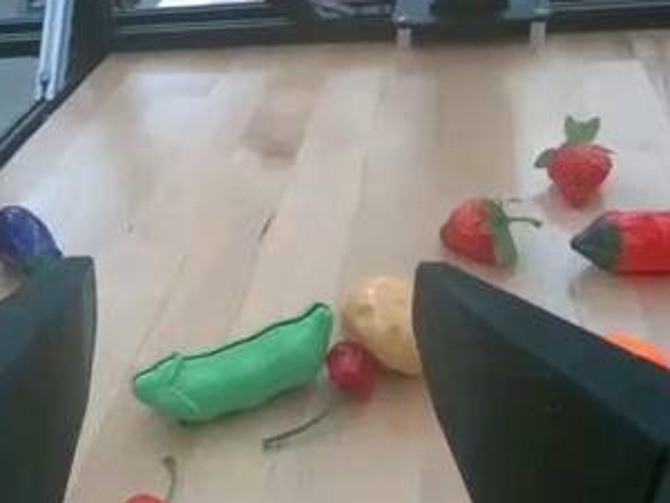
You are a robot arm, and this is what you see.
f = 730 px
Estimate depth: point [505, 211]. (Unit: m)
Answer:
0.447 m
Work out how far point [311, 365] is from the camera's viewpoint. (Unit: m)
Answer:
0.328 m
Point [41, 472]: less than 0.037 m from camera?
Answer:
No
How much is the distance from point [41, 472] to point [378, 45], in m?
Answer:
0.626 m
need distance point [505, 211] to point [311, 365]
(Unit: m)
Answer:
0.177 m
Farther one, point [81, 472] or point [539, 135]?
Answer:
Point [539, 135]
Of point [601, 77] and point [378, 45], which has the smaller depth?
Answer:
Point [601, 77]
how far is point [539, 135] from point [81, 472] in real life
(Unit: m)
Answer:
0.364 m
